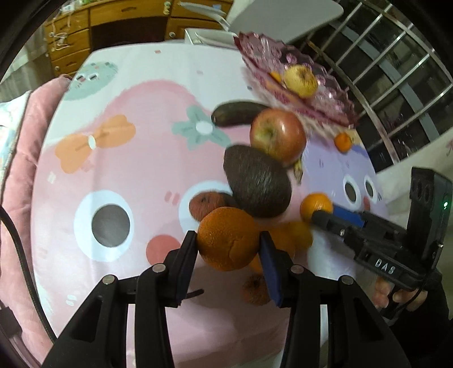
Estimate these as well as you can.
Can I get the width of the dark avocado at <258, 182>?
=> It measures about 53 mm.
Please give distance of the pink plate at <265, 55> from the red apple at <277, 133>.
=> Roughly 265 mm in a straight line.
